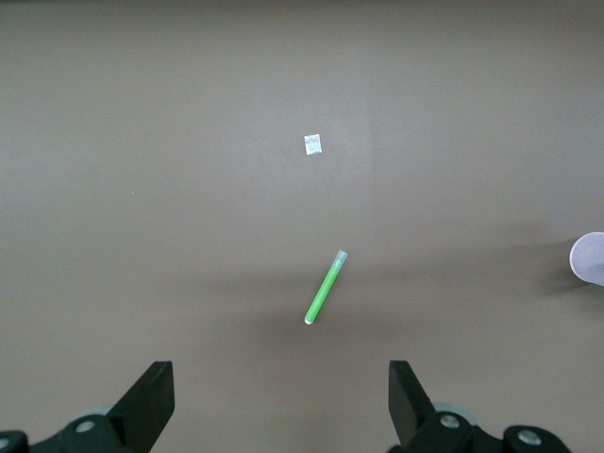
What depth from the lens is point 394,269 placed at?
59.0 centimetres

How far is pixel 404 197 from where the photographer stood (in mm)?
579

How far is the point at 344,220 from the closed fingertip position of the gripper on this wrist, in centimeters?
43.5

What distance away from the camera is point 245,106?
57.5 centimetres

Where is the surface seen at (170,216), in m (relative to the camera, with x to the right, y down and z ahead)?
(-0.220, -0.023, 0.596)

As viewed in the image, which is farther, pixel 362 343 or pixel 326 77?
pixel 362 343

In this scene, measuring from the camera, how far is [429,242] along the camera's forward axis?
22.99 inches

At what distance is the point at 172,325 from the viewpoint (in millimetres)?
613

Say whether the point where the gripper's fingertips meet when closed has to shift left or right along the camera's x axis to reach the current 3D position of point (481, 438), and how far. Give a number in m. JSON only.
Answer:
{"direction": "right", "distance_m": 0.060}

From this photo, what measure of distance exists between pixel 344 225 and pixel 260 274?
0.158m

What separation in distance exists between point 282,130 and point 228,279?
256 mm

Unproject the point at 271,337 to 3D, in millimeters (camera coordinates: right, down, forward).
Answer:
(-56, 178, 608)

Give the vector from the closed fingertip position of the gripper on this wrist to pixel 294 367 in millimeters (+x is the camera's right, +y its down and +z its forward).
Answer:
(-6, 167, 447)

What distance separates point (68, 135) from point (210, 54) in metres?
0.268

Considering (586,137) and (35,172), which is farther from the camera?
(35,172)

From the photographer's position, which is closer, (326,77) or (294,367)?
(326,77)

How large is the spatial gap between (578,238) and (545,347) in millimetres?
185

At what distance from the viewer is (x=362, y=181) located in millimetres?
579

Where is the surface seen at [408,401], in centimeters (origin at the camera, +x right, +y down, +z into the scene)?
(3.4, 5.6, 12.0)

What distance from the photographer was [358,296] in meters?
0.596

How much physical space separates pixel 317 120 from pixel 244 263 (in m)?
0.257

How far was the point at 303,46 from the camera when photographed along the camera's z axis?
0.563 metres

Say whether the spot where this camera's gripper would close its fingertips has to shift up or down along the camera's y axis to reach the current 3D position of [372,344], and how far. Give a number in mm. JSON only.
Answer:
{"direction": "down", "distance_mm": 127}

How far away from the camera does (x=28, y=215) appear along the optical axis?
60.5 cm

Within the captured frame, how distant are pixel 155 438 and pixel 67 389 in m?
0.647
